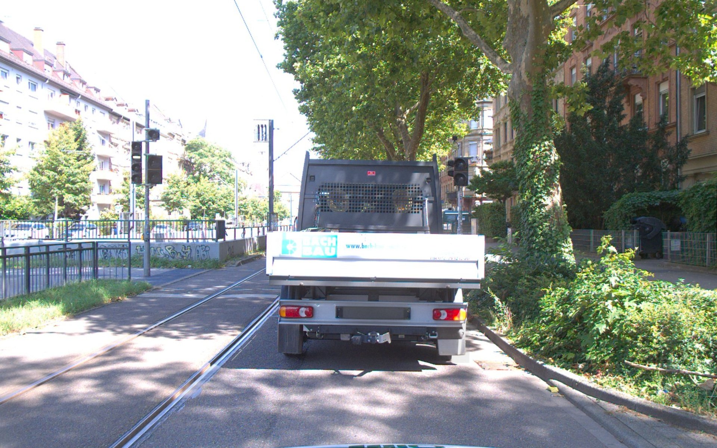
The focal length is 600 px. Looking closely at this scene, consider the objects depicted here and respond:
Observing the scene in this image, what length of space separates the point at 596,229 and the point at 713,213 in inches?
404

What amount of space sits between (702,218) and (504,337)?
11735mm

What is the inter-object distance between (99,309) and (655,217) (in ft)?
60.9

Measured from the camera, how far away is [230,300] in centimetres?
1151

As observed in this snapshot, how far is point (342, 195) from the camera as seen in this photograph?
8.17 meters

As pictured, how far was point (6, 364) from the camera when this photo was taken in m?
6.38

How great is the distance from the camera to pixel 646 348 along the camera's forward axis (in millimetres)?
5416

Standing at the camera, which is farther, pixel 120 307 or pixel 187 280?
pixel 187 280

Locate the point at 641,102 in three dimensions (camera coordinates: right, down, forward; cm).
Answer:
(1471, -594, 3199)

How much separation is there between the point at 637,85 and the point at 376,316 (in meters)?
30.0

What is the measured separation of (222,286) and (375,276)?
914cm

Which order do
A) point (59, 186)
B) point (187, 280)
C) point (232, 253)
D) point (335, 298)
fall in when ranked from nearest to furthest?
point (335, 298) < point (187, 280) < point (232, 253) < point (59, 186)

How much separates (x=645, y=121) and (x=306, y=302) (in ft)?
83.6

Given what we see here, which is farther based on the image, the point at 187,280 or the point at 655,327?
the point at 187,280

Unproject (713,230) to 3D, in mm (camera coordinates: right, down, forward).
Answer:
(9507, 249, 16424)

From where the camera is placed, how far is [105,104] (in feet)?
254

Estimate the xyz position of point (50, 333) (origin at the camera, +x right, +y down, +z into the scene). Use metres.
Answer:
(-4.18, 1.44, 8.06)

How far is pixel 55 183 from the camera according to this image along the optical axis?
45.4 m

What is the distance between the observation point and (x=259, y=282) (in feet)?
49.4

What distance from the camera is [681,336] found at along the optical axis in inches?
211

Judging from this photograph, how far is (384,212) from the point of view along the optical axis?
26.7 feet

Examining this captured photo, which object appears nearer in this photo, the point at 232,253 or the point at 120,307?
the point at 120,307

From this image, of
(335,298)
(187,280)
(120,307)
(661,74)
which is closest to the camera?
(335,298)
